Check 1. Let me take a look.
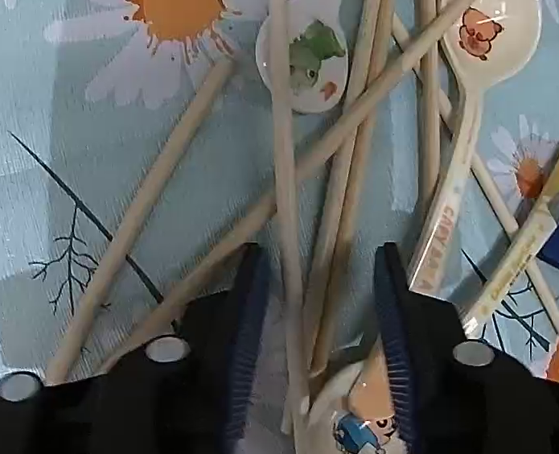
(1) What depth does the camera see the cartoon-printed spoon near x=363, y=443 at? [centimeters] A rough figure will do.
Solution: 14 centimeters
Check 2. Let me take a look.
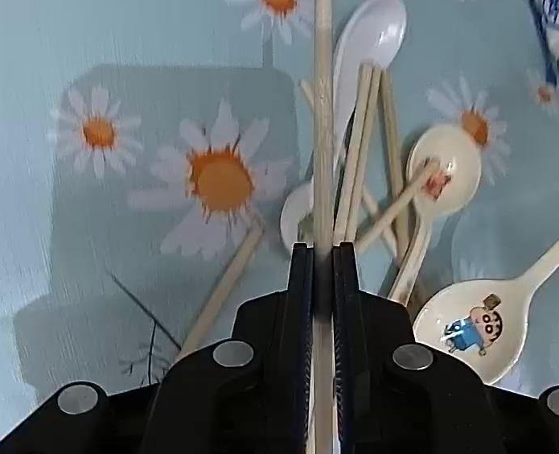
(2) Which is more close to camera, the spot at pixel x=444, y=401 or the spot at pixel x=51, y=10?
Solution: the spot at pixel x=444, y=401
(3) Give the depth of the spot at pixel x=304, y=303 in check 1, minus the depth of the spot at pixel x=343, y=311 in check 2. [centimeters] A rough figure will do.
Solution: 4 centimeters
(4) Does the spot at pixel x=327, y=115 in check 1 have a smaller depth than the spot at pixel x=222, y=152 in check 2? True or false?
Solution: true
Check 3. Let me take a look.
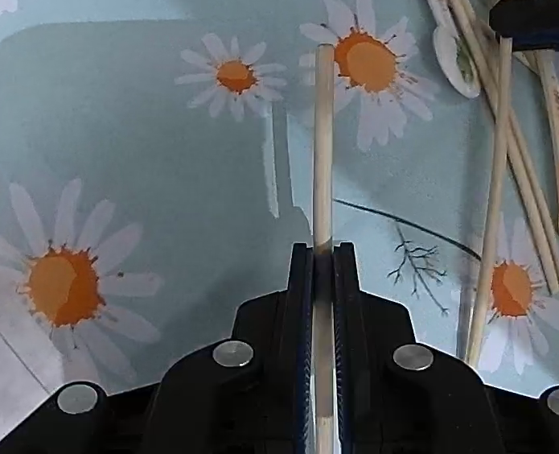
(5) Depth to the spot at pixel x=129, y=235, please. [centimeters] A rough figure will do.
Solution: 15 centimeters
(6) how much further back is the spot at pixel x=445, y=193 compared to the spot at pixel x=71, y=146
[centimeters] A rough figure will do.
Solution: 3 centimeters
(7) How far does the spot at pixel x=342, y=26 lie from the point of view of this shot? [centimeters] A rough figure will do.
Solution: 18 centimeters
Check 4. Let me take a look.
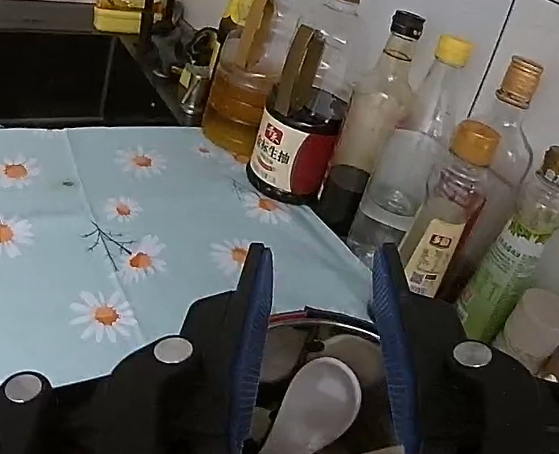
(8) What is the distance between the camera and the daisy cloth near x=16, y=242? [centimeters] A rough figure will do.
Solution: 41 centimeters
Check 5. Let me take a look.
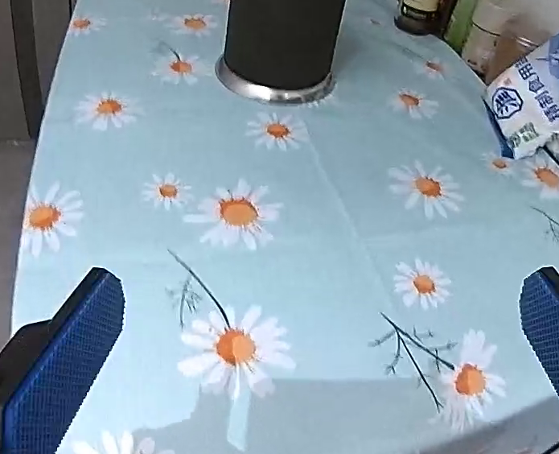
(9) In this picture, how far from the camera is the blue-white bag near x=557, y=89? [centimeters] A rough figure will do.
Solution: 43 centimeters
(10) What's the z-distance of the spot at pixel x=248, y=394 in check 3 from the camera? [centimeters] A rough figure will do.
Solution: 8 centimeters
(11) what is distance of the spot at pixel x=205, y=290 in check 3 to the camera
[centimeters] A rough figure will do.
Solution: 15 centimeters
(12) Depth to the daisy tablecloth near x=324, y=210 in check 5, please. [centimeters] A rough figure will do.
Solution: 36 centimeters
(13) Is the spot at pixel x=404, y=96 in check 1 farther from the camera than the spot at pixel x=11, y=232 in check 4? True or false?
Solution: false
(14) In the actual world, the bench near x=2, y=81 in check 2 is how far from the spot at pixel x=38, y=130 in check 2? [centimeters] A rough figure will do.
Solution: 3 centimeters
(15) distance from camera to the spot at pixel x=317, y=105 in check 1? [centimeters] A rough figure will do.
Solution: 13 centimeters
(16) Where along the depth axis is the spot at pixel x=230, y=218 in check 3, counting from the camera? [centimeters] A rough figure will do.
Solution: 16 centimeters
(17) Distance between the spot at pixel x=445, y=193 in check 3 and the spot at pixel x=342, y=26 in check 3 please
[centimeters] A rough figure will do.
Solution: 8 centimeters
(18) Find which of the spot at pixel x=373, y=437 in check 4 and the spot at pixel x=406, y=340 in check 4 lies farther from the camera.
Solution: the spot at pixel x=373, y=437 in check 4
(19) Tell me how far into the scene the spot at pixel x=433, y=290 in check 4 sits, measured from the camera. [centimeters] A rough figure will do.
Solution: 42 centimeters
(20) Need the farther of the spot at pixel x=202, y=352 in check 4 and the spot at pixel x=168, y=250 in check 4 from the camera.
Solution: the spot at pixel x=168, y=250 in check 4
